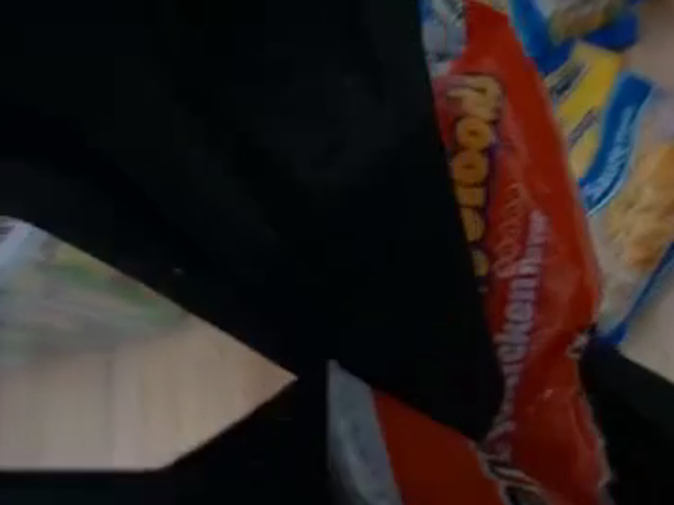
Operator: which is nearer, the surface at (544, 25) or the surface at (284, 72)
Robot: the surface at (284, 72)
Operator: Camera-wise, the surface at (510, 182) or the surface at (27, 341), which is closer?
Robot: the surface at (510, 182)
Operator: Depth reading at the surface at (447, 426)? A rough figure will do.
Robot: 82 mm
